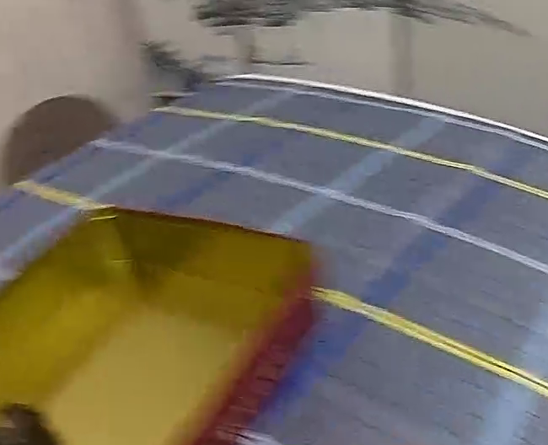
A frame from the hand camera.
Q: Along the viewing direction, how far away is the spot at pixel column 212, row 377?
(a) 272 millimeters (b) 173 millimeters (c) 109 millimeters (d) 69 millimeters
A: (a)
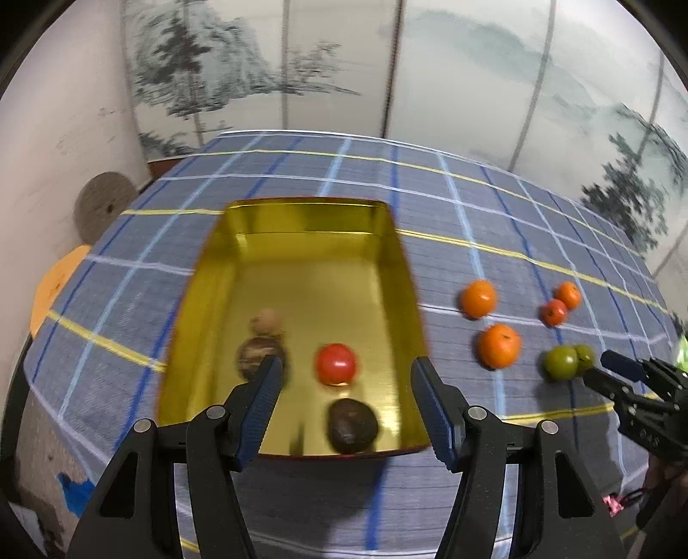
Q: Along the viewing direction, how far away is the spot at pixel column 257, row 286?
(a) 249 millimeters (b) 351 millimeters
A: (a)
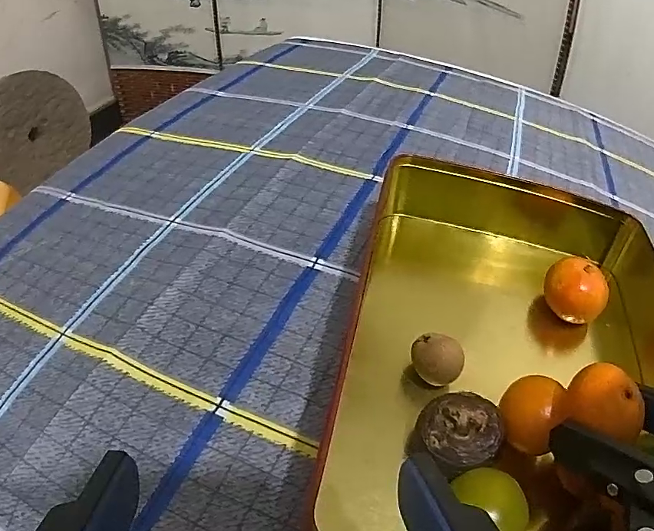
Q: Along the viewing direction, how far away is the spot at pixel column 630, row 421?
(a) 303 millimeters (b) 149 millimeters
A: (b)
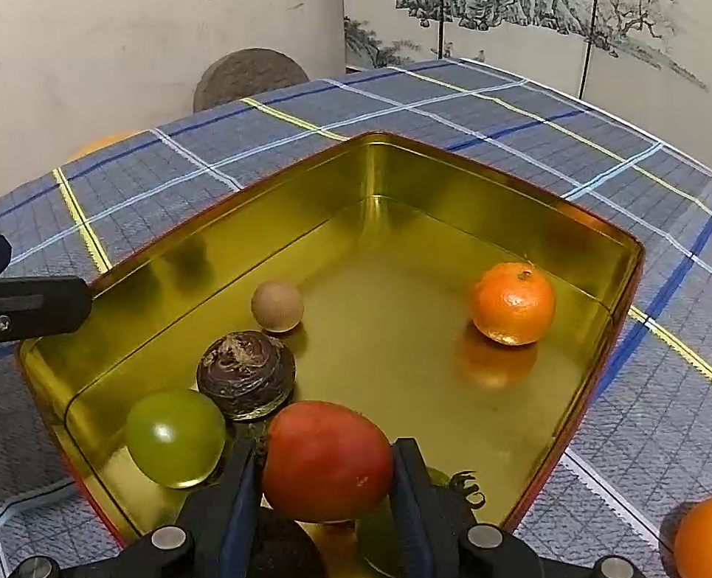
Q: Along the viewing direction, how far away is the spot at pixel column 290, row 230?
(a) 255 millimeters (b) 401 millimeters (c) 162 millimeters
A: (a)
